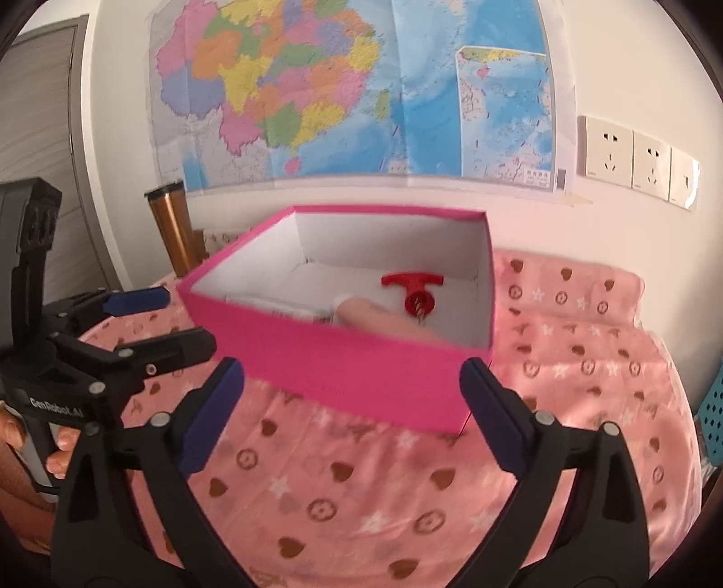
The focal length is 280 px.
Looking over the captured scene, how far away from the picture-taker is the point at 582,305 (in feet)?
0.960

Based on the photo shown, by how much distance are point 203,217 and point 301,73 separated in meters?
0.421

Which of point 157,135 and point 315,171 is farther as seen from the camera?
point 157,135

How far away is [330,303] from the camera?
36.4 cm

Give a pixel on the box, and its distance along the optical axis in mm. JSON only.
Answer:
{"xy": [352, 375], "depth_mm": 194}

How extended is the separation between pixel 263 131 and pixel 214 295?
30.4 cm

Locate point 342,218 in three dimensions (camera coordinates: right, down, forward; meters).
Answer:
(-0.011, -0.095, 0.397)

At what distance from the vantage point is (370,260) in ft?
1.364

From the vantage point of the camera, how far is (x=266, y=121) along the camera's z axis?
0.407m

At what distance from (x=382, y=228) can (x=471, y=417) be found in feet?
0.877

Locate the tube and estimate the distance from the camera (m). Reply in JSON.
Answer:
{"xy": [374, 317], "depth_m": 0.266}

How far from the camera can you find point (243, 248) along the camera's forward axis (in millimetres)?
337

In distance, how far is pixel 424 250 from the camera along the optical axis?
370 mm

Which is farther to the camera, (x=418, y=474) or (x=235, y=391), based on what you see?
(x=418, y=474)

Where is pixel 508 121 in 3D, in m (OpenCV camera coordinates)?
(0.199, -0.204, 0.265)

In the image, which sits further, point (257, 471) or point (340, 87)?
point (340, 87)

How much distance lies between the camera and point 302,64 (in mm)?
329

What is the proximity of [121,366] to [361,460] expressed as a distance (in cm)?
18.0

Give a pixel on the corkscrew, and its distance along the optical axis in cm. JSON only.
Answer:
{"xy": [410, 289], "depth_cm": 32.9}

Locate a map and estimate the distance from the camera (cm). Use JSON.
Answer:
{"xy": [352, 90], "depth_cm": 32.7}

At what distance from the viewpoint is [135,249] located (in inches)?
36.96
